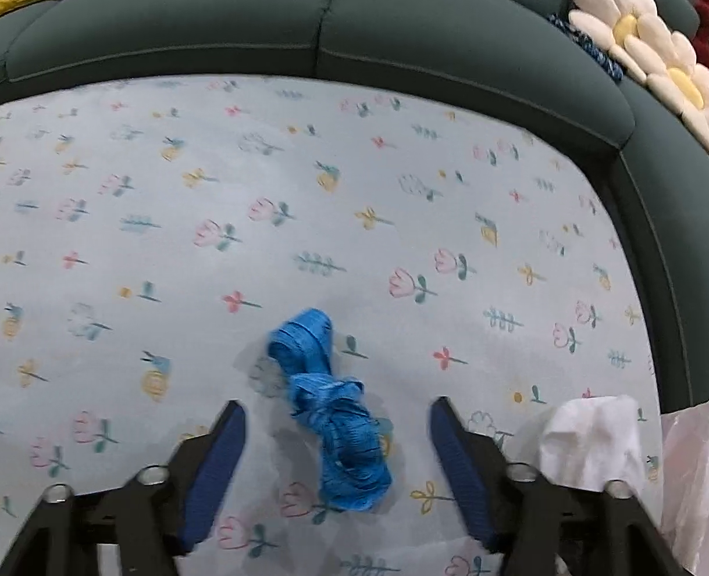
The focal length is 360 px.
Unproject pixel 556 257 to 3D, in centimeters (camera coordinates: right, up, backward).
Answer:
(12.8, 2.1, -20.2)

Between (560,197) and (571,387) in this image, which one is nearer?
(571,387)

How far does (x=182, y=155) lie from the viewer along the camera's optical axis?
0.600ft

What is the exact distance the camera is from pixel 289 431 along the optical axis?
13.1 centimetres

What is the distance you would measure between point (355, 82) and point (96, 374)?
1.956ft

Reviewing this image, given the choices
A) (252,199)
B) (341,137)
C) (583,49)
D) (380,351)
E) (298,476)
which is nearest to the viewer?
(298,476)

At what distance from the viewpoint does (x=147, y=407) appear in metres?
0.123

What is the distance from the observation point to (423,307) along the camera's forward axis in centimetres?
16.7

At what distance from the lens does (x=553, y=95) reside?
0.539 m

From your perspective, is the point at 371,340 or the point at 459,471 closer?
the point at 459,471

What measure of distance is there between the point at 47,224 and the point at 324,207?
163mm

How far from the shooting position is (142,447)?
4.54 inches

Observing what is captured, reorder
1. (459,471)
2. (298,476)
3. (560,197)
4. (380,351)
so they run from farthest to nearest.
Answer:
(560,197), (380,351), (298,476), (459,471)

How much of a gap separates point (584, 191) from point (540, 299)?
13.7 centimetres

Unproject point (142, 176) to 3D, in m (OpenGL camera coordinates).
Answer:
(-0.120, 0.066, -0.172)

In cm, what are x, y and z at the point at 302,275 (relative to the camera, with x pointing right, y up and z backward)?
(-2.4, 0.6, -16.3)

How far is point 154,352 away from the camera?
0.134m

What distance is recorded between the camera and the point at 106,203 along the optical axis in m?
0.160

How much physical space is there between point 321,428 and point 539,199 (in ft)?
0.690

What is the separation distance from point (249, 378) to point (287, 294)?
41mm

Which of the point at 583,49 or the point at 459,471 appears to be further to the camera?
the point at 583,49

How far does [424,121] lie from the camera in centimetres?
23.5

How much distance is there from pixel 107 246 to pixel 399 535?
0.192m
